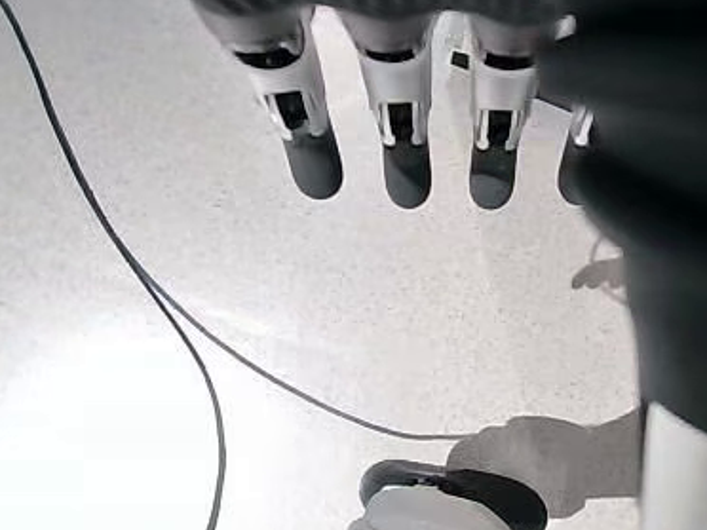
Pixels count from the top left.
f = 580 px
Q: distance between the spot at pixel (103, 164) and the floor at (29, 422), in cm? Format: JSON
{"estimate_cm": 28.1}
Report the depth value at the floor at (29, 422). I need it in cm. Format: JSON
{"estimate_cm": 62.8}
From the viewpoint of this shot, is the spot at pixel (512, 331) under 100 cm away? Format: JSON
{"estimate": true}
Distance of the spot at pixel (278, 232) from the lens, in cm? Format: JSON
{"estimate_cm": 66.4}
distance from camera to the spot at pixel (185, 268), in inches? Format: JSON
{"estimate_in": 26.0}
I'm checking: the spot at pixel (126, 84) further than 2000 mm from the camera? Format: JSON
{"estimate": false}
